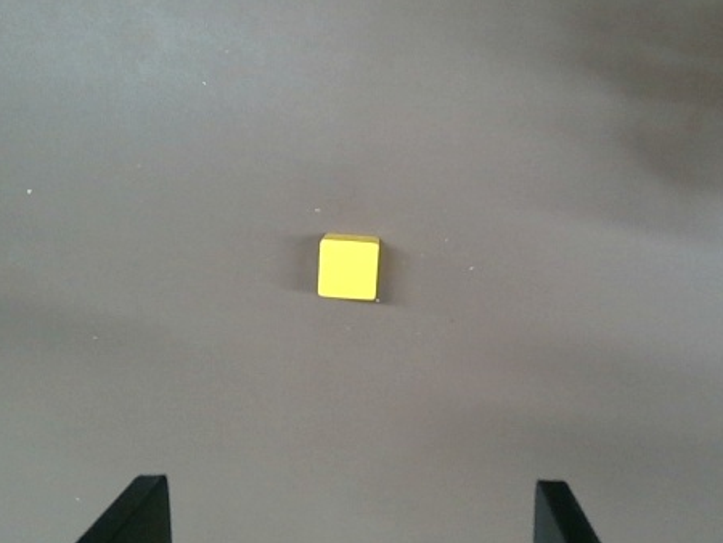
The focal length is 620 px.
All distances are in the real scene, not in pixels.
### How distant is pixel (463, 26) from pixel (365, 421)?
About 37.6 cm.

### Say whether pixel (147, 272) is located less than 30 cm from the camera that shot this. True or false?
False.

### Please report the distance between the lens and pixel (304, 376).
About 60.2 cm.

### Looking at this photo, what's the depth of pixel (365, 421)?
About 60.6 cm.

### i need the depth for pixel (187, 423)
About 61.7 cm.

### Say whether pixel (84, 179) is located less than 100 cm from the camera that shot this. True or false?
True.

